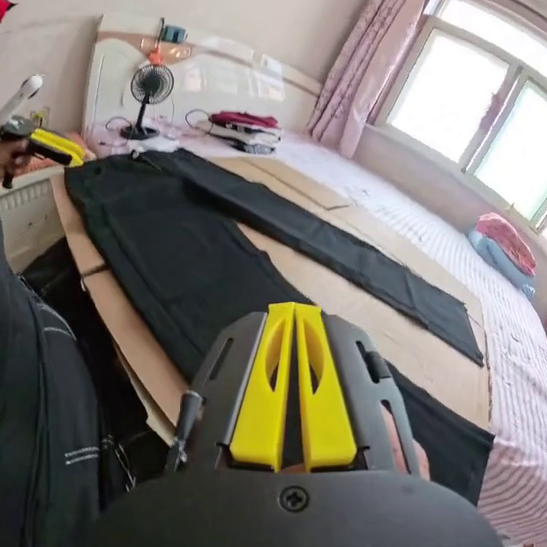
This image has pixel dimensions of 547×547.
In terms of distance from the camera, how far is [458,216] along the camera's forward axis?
1.909 m

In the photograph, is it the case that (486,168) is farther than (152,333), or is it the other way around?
(486,168)

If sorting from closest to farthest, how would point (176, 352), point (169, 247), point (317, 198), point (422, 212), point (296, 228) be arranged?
point (176, 352) → point (169, 247) → point (296, 228) → point (317, 198) → point (422, 212)

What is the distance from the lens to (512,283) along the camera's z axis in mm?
1345

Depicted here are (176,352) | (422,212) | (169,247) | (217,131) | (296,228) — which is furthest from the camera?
(422,212)

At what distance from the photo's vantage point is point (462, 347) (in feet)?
1.534

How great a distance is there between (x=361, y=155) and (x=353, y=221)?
1.850 m

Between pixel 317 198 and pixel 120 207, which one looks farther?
pixel 317 198

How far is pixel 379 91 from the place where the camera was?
1.916 m

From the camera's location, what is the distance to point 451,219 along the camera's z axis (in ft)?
6.428

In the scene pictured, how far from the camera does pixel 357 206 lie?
1.152 metres

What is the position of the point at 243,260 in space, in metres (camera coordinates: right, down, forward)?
(-0.055, -0.024, 0.458)

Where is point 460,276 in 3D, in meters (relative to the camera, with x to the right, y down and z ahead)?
(0.873, -0.010, 0.958)

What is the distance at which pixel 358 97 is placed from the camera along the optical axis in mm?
1977

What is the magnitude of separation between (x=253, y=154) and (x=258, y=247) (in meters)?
0.969

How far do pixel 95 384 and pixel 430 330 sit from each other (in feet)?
2.089

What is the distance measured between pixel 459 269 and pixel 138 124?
5.580ft

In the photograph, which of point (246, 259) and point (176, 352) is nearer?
point (176, 352)

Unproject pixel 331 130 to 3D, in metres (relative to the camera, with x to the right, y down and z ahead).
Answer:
(0.552, -1.469, 2.265)

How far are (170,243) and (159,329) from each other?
0.193m

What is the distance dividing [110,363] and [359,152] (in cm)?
266.0

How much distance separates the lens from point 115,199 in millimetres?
487

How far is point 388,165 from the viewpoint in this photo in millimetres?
2187
